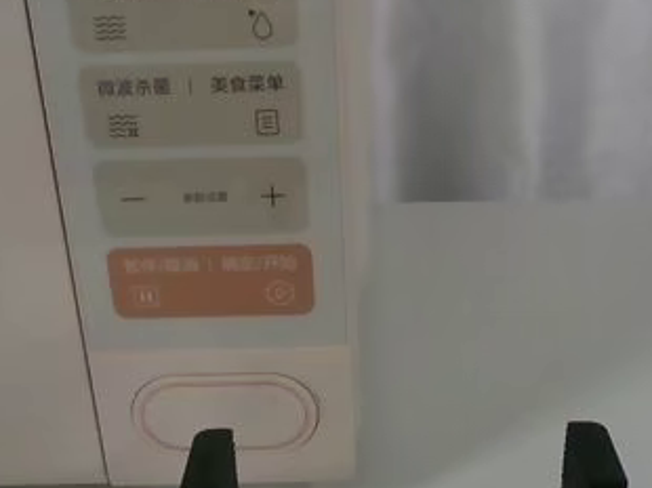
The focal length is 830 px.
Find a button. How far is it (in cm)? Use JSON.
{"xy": [230, 411], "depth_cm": 25.7}
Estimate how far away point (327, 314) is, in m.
0.245
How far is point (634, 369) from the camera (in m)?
0.347
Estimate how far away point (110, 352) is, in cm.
24.8
